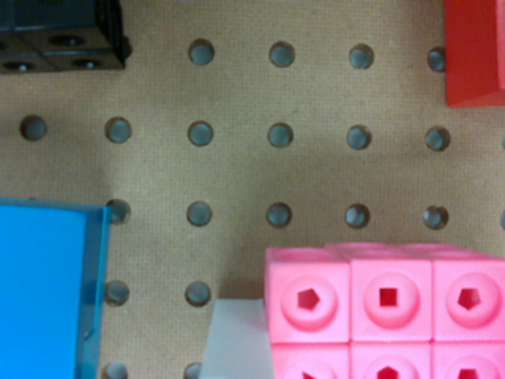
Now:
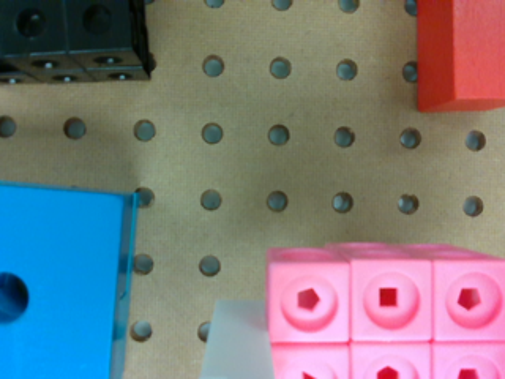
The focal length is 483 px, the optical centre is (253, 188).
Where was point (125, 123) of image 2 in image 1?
[94, 122]
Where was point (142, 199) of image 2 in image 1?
[116, 214]
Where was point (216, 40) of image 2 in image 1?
[205, 21]
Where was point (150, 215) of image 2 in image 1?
[125, 233]
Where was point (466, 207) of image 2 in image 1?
[503, 221]
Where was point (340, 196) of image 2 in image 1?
[354, 208]
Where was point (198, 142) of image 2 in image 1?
[183, 145]
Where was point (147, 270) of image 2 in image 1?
[122, 300]
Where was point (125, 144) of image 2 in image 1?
[94, 147]
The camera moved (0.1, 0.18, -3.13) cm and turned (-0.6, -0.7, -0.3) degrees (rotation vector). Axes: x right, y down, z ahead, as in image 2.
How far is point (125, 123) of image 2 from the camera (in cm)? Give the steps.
Match in image 1: (94, 122)
Lens distortion: small
With the camera's turn undone = (94, 122) rotated by (0.6, 0.7, 0.3) degrees = (101, 116)
Parallax in x = 101 − 125 = -24 px
Pixels from centre = 101 − 253 = -152 px
Depth = (focal length × move right − pixels from centre × move ahead) ÷ parallax = (483 × 0.1 − (-152) × (-3.13)) ÷ (-24) = (48.3 − 475.76) ÷ (-24) = -427.46 ÷ (-24) = 17.8 cm
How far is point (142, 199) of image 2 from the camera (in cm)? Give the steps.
Match in image 1: (116, 214)
Lens distortion: small
With the camera's turn undone = (116, 214) rotated by (0.6, 0.7, 0.3) degrees = (122, 208)
Parallax in x = 122 − 142 = -20 px
Pixels from centre = 122 − 253 = -131 px
Depth = (focal length × move right − pixels from centre × move ahead) ÷ parallax = (483 × 0.1 − (-131) × (-3.13)) ÷ (-20) = (48.3 − 410.03) ÷ (-20) = -361.73 ÷ (-20) = 18.1 cm
